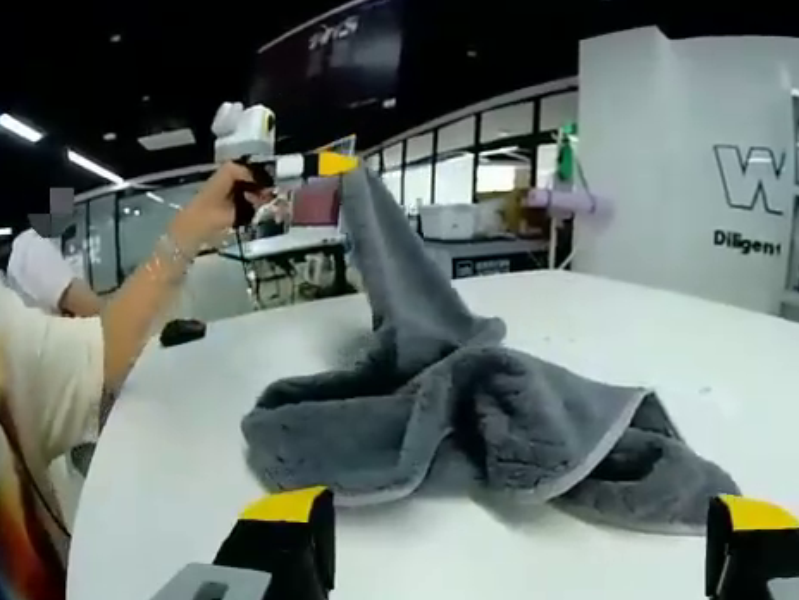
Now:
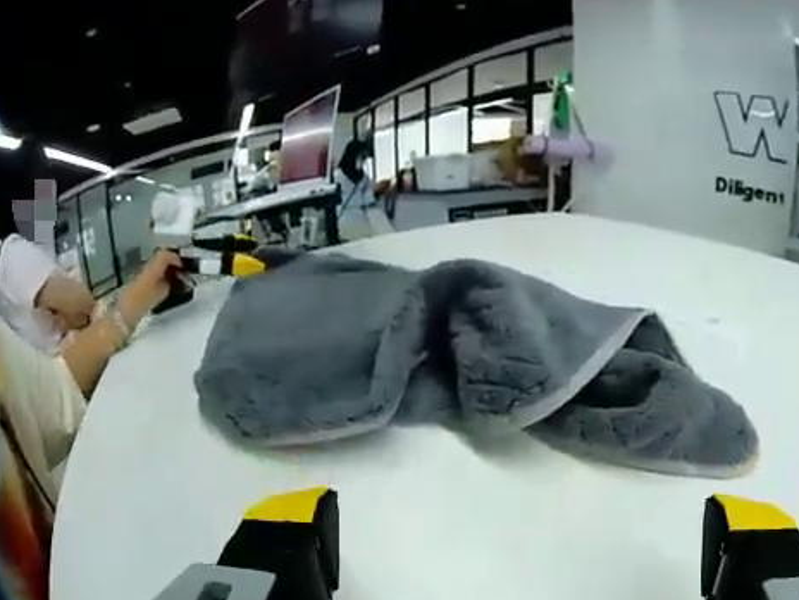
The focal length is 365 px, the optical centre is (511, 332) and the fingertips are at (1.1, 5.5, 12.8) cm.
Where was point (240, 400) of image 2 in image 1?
[275, 458]
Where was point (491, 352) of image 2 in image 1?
[519, 434]
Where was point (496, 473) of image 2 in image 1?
[519, 538]
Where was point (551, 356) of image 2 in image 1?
[571, 437]
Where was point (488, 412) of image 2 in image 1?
[516, 487]
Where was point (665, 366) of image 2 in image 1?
[665, 444]
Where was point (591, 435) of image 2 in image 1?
[603, 504]
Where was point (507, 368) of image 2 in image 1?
[534, 449]
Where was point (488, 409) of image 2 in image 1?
[517, 484]
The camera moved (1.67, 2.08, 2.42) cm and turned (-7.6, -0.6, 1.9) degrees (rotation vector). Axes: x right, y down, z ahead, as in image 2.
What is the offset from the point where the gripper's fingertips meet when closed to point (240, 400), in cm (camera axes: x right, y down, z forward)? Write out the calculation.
Same point in image 1: (275, 458)
Lens distortion: too large to triangulate
Depth by eye ≈ 17.8 cm
Right of the camera ≈ -16.8 cm
Down from the camera ≈ 4.3 cm
Offset = (right, down, depth) - fingertips = (-16.8, 4.3, 17.8) - (1.1, 5.5, 12.8) = (-17.9, -1.2, 5.0) cm
Would closing now pinch that exact spot? no
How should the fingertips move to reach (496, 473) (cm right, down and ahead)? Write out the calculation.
Same point in image 1: (519, 538)
Lens distortion: large, but it has little effect on this depth
Corrected for the turn = (519, 538) rotated by (7.6, 0.6, -1.9) degrees = (528, 478)
Parallax in x = 528 - 496 = 32 px
Pixels from centre = 528 - 511 = 17 px
Depth = (focal length · move right - pixels from centre · move ahead) / parallax = (365 · 1.67 - 17 · 2.42) / 32 = (609.55 - 41.14) / 32 = 568.41 / 32 = 17.8 cm
Right of the camera ≈ -0.7 cm
Down from the camera ≈ 7.3 cm
Offset = (right, down, depth) - fingertips = (-0.7, 7.3, 17.8) - (1.1, 5.5, 12.8) = (-1.8, 1.8, 5.0) cm
Would closing now pinch that exact spot? no
